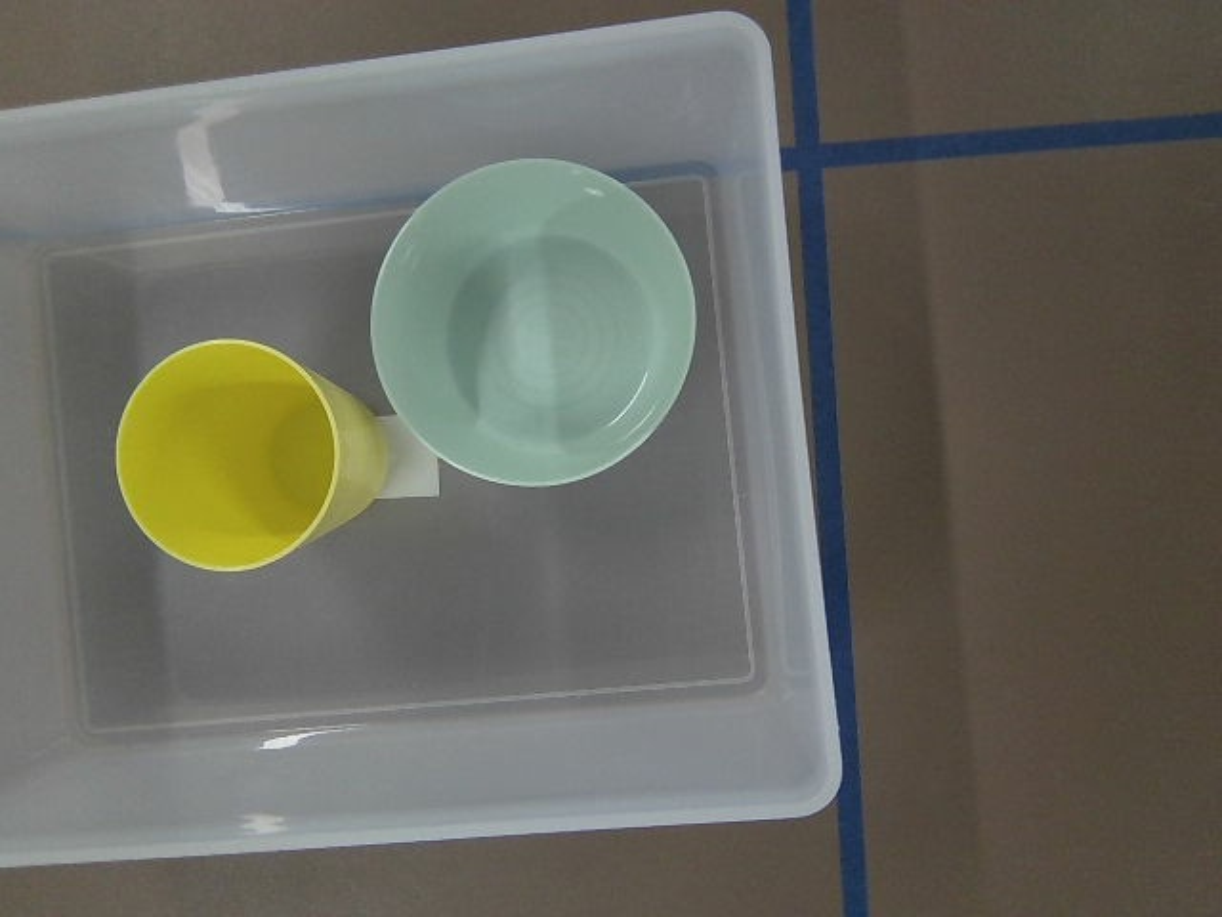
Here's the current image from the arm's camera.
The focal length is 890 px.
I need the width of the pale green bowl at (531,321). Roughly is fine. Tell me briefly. About 120 millimeters, judging by the image.
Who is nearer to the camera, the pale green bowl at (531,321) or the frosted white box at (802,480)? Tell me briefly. The frosted white box, by the look of it.
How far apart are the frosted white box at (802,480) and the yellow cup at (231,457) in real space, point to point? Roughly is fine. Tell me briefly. 222 millimeters or so.
